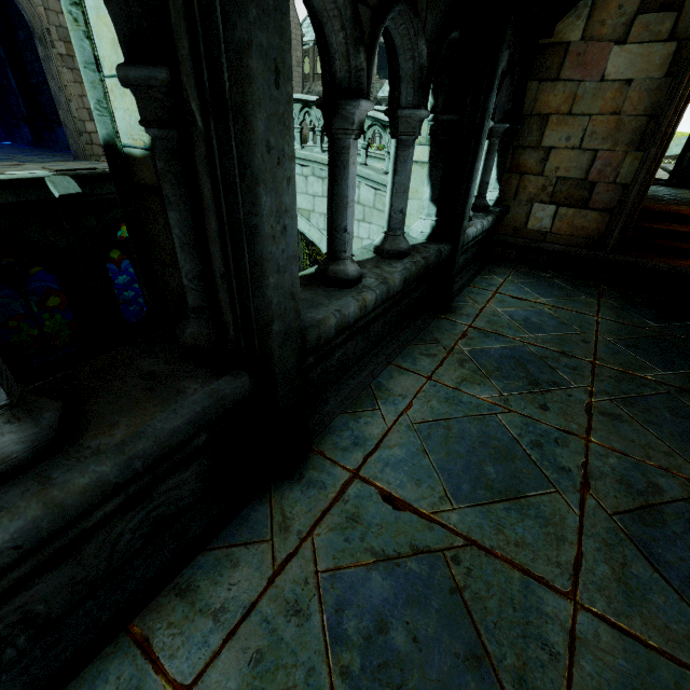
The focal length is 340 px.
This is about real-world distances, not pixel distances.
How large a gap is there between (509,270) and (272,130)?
591 centimetres

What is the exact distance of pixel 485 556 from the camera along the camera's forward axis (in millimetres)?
1991

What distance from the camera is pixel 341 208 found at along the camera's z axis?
255 centimetres

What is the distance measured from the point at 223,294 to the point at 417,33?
8.10 feet

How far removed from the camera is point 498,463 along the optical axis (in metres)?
2.57

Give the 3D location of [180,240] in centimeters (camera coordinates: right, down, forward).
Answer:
(-77, -49, 162)

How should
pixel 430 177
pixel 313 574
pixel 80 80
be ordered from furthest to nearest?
pixel 80 80 > pixel 430 177 > pixel 313 574

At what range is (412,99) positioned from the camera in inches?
112

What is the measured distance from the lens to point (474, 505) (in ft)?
7.43

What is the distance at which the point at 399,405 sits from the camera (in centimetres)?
306

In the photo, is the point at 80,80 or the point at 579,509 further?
the point at 80,80

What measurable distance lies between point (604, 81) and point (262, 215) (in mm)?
6670

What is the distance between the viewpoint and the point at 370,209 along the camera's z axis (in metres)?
8.56

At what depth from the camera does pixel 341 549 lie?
2.00 metres

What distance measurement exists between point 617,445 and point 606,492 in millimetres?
560

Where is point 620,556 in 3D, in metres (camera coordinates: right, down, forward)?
(1.61, 1.24, 2.02)

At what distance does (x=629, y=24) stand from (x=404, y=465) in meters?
6.91

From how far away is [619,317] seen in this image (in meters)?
4.77

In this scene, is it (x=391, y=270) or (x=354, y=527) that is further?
(x=391, y=270)

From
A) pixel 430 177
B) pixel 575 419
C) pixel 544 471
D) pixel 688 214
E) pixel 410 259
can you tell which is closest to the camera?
pixel 544 471

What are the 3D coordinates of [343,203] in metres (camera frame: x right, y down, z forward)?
(-0.01, -1.04, 2.53)

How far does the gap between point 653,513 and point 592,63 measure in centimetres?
639

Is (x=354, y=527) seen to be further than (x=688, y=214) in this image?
No
